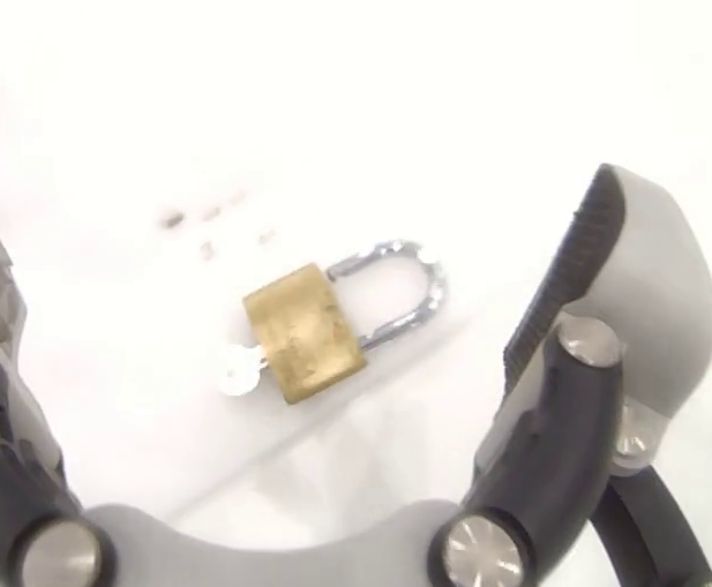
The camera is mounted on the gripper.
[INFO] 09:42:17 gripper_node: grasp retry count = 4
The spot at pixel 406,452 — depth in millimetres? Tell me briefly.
I'd say 216 millimeters.
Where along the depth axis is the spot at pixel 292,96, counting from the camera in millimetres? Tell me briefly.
Approximately 263 millimeters.
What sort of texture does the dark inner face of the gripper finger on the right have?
Fine ridges.
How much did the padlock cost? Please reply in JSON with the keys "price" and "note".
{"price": null, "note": "The photo can't show what the padlock cost."}
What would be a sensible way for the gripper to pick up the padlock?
Grip the body firmly, avoiding the key.
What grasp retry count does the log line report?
The log line reports a grasp retry count of 4.
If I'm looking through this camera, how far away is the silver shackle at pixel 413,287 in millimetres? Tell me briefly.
It's roughly 230 millimeters from the lens.
